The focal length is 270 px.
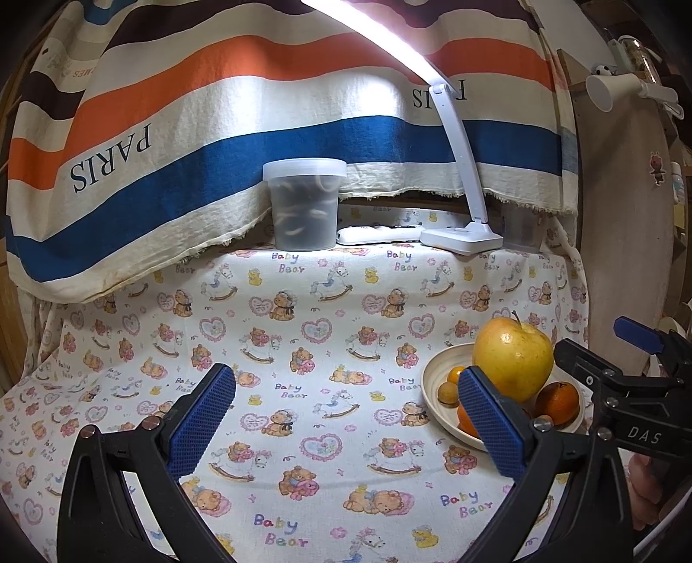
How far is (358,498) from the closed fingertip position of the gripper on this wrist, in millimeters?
119

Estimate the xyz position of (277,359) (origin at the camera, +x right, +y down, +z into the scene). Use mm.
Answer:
(-82, 86, 313)

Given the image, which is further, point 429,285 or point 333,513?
point 429,285

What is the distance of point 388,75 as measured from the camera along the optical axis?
267 millimetres

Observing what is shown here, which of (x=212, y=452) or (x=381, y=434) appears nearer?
(x=212, y=452)

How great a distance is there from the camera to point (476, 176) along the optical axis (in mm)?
318

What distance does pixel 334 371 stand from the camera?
0.31 metres

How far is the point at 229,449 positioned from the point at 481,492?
211 mm

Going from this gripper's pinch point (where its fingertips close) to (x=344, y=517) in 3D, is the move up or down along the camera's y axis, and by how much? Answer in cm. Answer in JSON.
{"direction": "down", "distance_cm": 12.2}

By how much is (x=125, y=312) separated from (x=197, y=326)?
0.12 metres

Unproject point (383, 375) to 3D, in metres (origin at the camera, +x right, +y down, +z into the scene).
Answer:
(0.048, 0.104, 0.309)

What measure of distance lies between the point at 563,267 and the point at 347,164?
406 mm

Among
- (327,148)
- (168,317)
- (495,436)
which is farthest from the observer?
(327,148)

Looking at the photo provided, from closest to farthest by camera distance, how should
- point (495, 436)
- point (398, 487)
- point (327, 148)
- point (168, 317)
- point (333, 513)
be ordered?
point (495, 436) → point (333, 513) → point (398, 487) → point (168, 317) → point (327, 148)

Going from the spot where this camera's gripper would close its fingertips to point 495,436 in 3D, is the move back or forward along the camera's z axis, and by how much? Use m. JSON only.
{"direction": "back", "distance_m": 0.061}

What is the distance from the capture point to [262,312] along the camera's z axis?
30.2cm

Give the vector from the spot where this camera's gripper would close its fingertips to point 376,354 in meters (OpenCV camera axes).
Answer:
(0.041, 0.047, 0.196)

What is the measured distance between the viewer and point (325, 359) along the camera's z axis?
319 mm

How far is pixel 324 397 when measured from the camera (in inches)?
10.64

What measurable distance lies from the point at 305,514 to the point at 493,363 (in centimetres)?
19.5

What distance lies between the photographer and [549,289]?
0.34 meters

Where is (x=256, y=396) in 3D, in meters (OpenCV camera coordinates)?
(-0.097, 0.118, 0.263)

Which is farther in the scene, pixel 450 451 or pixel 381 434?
pixel 381 434

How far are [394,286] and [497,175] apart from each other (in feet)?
0.71

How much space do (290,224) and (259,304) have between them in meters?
0.10

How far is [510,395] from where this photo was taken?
18.9 cm

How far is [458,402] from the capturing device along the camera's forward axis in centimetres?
24.7
